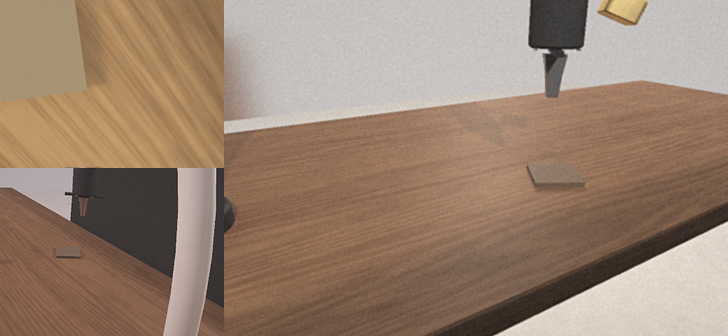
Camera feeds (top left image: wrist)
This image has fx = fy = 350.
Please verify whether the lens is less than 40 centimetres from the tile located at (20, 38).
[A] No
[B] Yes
B

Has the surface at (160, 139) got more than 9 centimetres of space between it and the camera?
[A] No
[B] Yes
B

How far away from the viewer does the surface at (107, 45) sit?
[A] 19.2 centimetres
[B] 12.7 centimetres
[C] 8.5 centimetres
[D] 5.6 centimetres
A

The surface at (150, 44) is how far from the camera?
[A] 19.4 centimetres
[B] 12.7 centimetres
A

